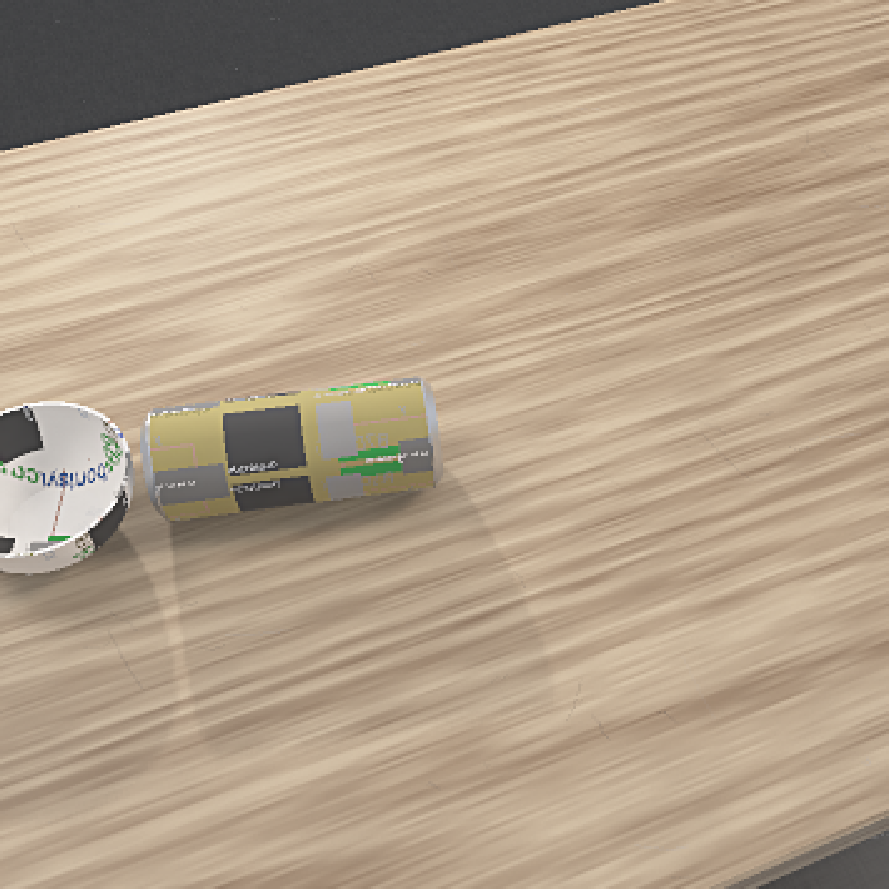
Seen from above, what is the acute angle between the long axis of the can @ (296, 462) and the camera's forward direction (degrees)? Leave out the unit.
85
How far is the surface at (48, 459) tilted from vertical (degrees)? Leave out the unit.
41
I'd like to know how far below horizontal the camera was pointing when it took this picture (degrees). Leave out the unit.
50
